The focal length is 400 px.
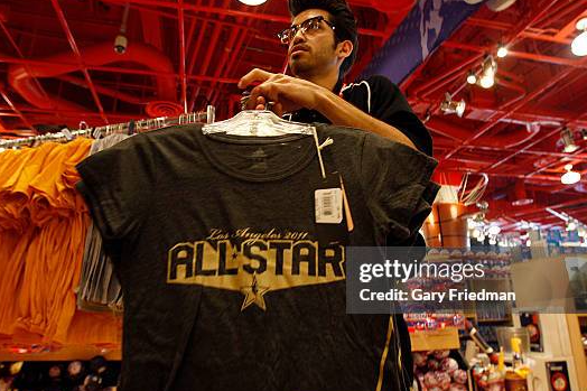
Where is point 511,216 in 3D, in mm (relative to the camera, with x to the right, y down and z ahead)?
(7226, 715, 13491)

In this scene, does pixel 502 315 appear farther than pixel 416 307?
Yes

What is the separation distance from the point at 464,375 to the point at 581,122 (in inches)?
218

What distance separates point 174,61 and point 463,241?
506cm

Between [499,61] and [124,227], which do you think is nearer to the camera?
[124,227]

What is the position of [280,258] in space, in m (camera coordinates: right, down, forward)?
(-0.03, 0.14, 0.88)

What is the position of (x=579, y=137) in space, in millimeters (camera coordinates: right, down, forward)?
(5756, -1167, 8246)

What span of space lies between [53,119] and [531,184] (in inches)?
490

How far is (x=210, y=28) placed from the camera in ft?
19.3

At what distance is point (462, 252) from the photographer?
3.15 meters

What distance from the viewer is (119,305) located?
124cm

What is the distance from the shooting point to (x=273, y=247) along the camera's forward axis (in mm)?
892

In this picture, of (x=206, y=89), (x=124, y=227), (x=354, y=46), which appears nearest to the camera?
(x=124, y=227)

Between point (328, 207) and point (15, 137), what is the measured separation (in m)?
8.46

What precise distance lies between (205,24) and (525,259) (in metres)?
4.25

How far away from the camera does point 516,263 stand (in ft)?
9.97

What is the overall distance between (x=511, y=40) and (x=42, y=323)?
5352mm

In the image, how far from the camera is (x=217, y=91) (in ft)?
21.1

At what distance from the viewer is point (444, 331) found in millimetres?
3837

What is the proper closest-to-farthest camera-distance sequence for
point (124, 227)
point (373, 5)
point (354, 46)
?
point (124, 227) < point (354, 46) < point (373, 5)

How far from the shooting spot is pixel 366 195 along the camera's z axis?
943 millimetres

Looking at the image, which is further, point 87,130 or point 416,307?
point 416,307

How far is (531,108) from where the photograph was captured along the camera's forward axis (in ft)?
22.6
